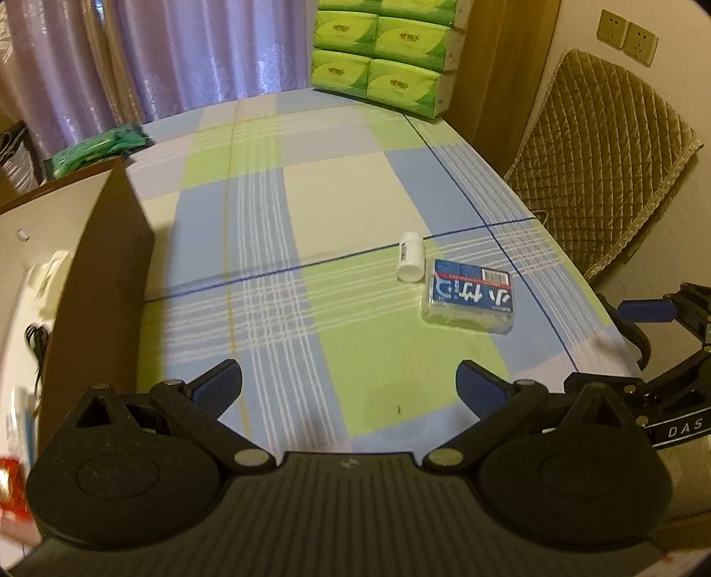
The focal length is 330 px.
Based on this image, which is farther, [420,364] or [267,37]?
[267,37]

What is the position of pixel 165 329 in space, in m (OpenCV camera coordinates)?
(-0.177, 0.044, 0.280)

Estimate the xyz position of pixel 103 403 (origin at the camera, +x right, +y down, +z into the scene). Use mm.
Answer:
(-72, 35, 72)

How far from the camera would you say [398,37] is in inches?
17.06

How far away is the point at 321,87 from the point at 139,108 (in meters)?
1.07

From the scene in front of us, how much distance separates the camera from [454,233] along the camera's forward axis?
359 mm

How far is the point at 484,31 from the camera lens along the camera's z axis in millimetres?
566

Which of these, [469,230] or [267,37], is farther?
[267,37]

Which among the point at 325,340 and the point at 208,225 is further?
the point at 208,225

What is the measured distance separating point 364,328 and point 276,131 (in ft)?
1.21

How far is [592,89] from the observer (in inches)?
20.26

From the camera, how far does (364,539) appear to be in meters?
0.04

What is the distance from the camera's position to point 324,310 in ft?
0.98

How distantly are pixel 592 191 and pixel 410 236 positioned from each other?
614mm

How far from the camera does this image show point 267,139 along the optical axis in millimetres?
470

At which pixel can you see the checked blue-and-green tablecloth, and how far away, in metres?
(276,213), 0.371 metres

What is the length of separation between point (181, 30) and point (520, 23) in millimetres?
1229

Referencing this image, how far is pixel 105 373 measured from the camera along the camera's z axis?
7.68 inches
